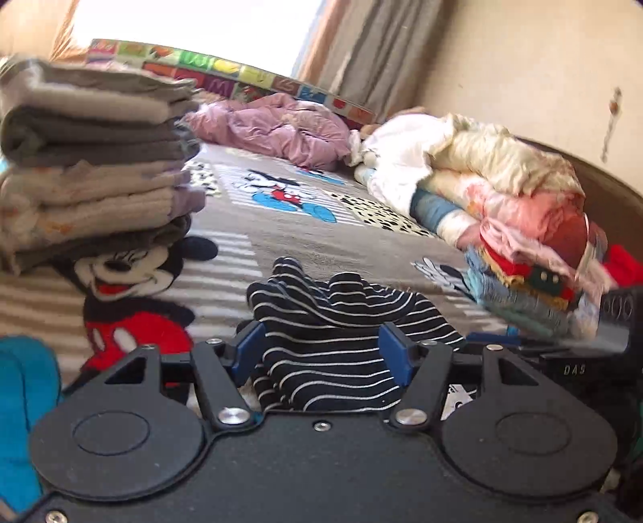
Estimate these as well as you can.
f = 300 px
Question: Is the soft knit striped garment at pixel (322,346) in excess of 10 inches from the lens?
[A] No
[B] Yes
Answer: A

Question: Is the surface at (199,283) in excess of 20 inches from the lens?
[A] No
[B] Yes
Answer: A

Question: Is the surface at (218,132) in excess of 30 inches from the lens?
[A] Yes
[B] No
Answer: A

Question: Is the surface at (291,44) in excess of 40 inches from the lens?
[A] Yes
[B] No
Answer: A

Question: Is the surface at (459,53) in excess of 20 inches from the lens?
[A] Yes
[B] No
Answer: A

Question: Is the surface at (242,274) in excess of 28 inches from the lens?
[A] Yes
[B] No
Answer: B

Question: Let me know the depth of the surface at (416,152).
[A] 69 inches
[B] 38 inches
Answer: B

